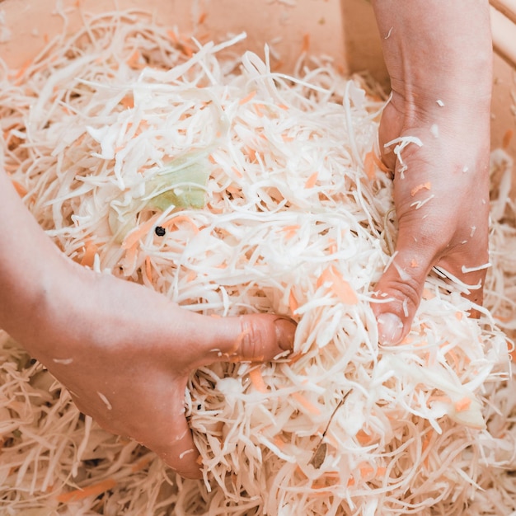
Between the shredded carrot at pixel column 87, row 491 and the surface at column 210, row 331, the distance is one hundred thirty-seven millimetres.
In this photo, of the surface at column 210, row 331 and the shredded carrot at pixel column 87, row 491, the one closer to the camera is the surface at column 210, row 331.
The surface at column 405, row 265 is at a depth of four hundred twenty-nine millimetres.
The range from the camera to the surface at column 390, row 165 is four hundred seventy millimetres.
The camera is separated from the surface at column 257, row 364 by four hundred seventeen millimetres.
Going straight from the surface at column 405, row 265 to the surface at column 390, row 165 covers sixty-five millimetres.
